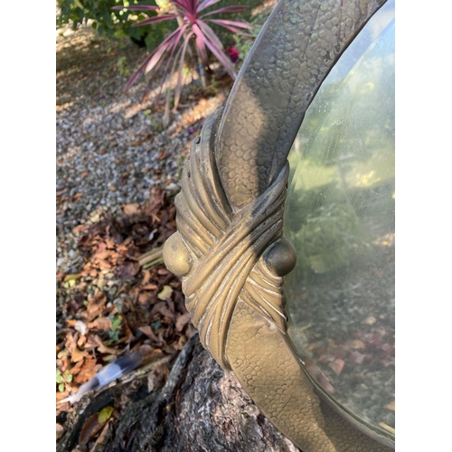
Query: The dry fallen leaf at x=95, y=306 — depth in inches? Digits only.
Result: 36.6
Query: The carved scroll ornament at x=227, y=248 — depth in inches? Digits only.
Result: 20.7
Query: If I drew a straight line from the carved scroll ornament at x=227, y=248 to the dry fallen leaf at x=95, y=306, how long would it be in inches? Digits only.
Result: 17.8
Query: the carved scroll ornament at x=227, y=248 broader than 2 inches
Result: yes
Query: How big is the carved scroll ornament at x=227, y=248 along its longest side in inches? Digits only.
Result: 7.9
